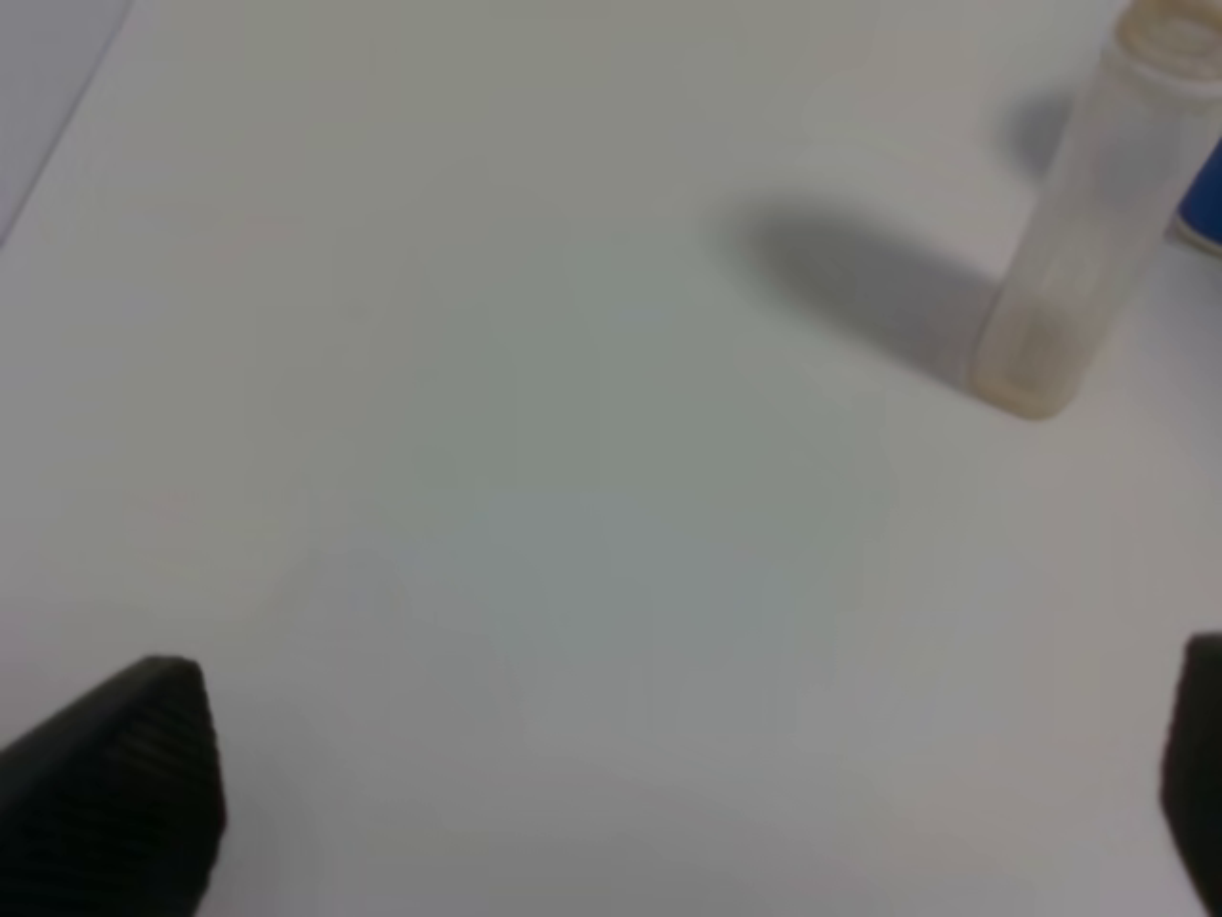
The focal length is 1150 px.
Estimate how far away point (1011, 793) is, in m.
0.346
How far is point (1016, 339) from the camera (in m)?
0.419
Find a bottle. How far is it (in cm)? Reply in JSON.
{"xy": [1077, 249], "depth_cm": 38.2}
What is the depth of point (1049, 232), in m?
0.387
